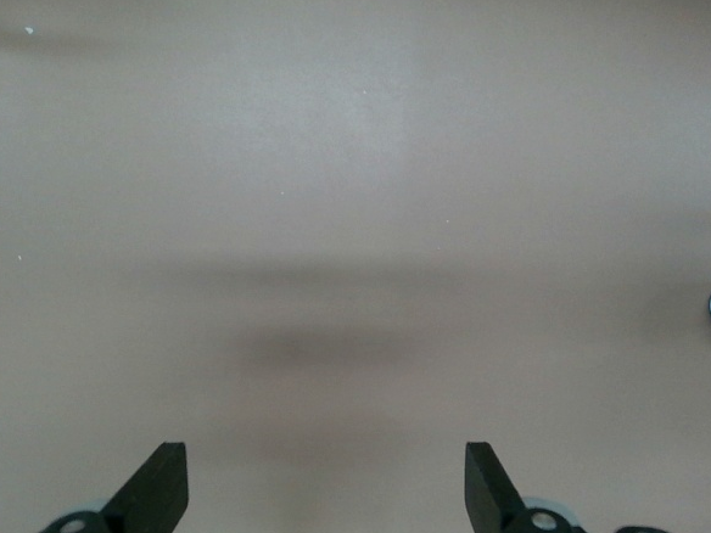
Distance of the spot at (390, 341) from the lens?
1) 99 centimetres
2) 285 centimetres
3) 59 centimetres
4) 168 centimetres
=> 3) 59 centimetres
What is the depth value of the spot at (497, 523)?
1) 2 centimetres
2) 7 centimetres
3) 4 centimetres
4) 11 centimetres
=> 4) 11 centimetres
Please verify whether the lens is less than 30 centimetres from the spot at (31, 512).
1) Yes
2) No
=> 2) No
What's the z-distance of the spot at (668, 196) from the camera?
1) 99 centimetres
2) 57 centimetres
=> 2) 57 centimetres
Tell me the distance from the viewpoint to the spot at (549, 315).
1) 197 centimetres
2) 108 centimetres
3) 59 centimetres
=> 3) 59 centimetres
Depth reading at the spot at (443, 320)?
1) 58 centimetres
2) 41 centimetres
3) 83 centimetres
4) 118 centimetres
=> 1) 58 centimetres
